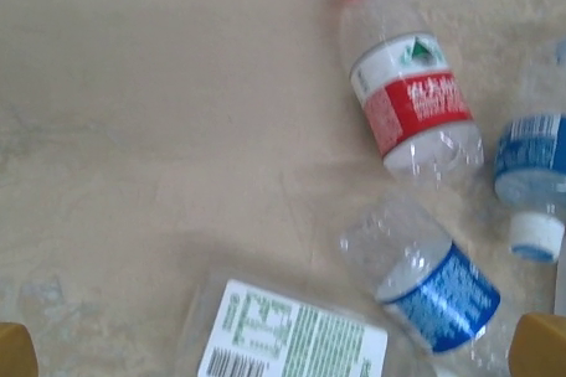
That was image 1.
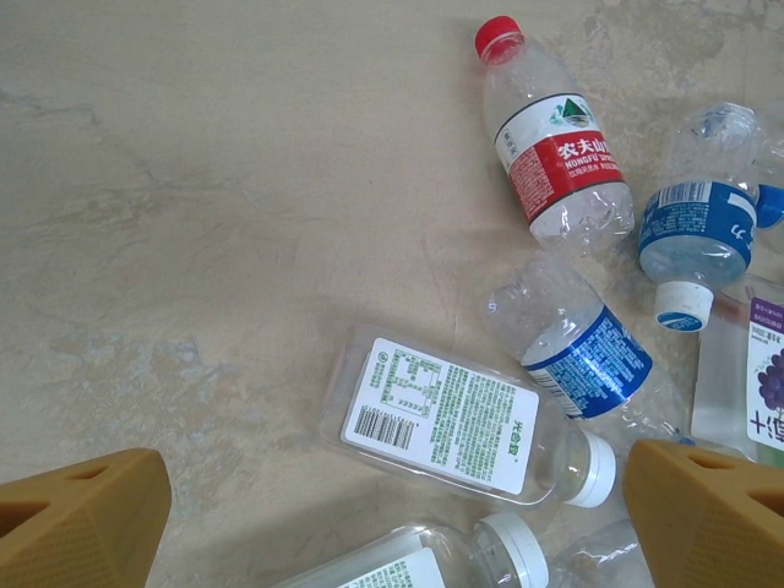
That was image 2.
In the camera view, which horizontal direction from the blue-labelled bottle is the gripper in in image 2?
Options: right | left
left

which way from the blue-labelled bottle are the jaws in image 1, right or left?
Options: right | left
left

